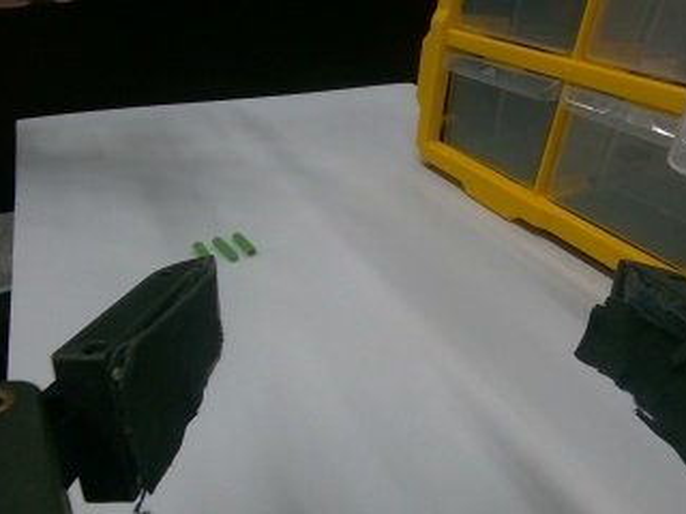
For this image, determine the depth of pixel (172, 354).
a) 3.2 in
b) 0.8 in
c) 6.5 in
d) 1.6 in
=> a
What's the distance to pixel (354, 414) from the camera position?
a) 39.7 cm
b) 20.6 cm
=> b
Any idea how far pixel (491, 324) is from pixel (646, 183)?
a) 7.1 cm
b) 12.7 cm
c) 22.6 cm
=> b
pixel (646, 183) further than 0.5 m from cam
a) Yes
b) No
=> b
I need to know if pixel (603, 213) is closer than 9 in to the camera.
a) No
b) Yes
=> a
